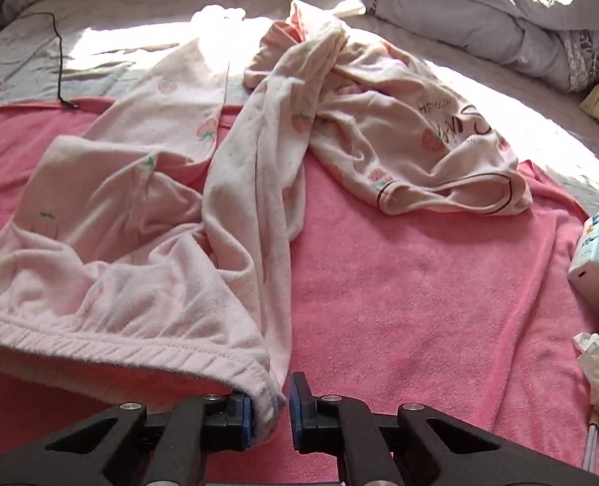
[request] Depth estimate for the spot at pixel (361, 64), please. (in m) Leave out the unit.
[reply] 0.504
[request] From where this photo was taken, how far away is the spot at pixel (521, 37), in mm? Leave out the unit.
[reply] 680
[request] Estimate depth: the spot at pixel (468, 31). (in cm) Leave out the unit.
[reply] 70.5
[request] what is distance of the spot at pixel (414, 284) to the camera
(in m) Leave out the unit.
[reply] 0.333
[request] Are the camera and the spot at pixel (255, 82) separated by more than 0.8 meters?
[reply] no
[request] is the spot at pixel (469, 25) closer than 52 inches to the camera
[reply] yes
